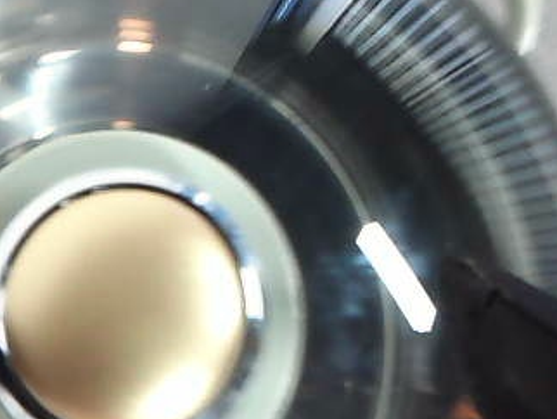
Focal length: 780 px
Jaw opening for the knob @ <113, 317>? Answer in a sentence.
A grasp on the knob @ <113, 317> requires a jaw opening of about 4.0cm.
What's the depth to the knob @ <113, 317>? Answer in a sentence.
The knob @ <113, 317> lies at roughly 12.9cm from the camera.
